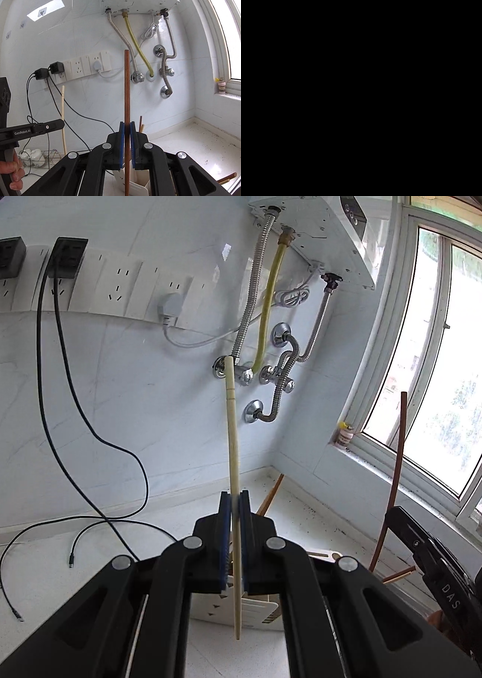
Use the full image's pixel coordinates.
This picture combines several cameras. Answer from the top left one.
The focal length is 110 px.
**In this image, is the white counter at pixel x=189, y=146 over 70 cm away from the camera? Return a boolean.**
false

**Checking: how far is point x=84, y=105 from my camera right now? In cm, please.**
48.5 cm

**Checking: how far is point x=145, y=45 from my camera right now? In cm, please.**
46.3 cm

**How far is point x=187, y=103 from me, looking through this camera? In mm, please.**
563 mm

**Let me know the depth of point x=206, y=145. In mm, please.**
367 mm

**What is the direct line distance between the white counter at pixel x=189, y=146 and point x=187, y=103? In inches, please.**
10.1 in

